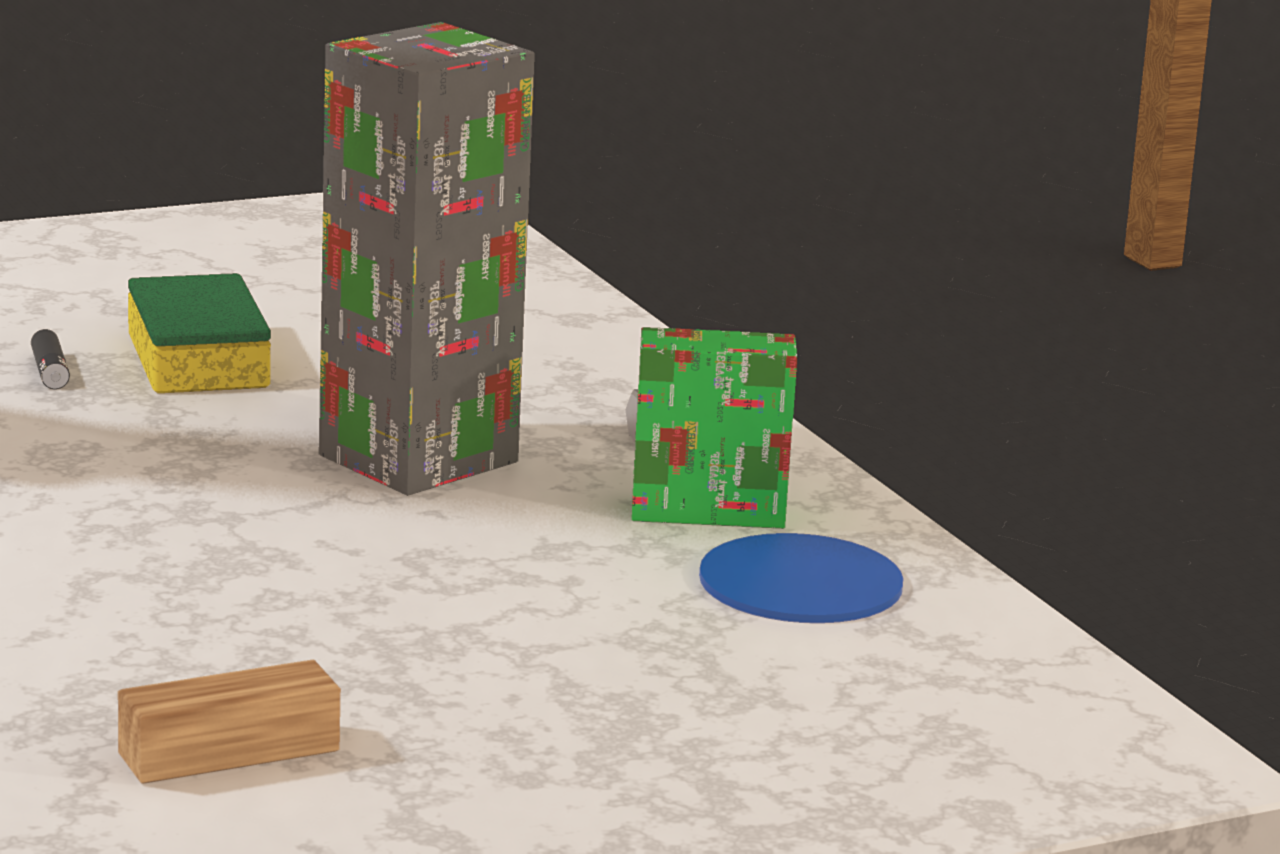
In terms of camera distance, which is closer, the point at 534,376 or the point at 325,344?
the point at 325,344

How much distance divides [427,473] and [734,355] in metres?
0.159

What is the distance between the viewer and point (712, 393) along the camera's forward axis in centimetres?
155.4

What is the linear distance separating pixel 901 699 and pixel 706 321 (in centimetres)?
241.0

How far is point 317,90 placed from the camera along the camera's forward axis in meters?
4.611

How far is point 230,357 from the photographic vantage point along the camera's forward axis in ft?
5.585

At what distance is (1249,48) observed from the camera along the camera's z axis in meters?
5.073

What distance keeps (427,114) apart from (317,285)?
1.151 feet

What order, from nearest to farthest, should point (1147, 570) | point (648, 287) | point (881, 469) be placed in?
point (1147, 570), point (881, 469), point (648, 287)

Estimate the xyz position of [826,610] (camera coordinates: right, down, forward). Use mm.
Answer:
(81, 79, 1485)

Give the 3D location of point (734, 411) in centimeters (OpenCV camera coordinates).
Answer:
(4.3, -0.7, 155.7)

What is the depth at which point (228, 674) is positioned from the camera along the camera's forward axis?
4.392ft

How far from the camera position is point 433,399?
158.6 centimetres

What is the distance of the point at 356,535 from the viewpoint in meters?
1.547

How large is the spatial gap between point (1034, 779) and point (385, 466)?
387 mm

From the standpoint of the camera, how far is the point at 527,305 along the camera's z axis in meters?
1.852

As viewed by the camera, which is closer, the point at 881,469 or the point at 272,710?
the point at 272,710

